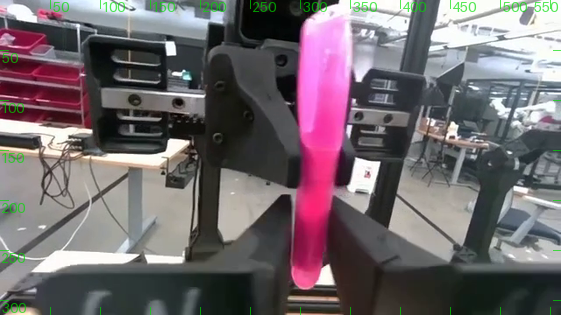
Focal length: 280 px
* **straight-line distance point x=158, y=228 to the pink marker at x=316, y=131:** 2.63 m
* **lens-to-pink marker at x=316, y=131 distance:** 0.08 m
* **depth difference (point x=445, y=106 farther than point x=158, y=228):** 2.29 m
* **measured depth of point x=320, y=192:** 0.09 m
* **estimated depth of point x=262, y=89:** 0.12 m
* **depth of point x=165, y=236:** 2.32 m
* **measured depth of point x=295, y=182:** 0.09 m
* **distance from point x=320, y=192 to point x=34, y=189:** 3.70 m
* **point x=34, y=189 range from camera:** 2.80 m
